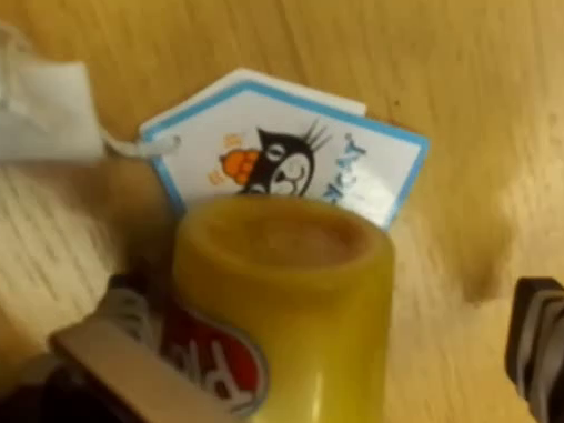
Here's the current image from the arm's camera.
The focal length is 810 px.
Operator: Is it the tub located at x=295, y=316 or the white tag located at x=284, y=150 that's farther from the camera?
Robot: The white tag
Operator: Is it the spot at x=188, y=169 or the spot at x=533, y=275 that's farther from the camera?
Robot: The spot at x=533, y=275
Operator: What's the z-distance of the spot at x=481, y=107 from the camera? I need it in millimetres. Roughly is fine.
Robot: 154mm
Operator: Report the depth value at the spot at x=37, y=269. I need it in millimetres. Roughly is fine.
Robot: 156mm
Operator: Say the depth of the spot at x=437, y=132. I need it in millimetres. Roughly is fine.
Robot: 155mm
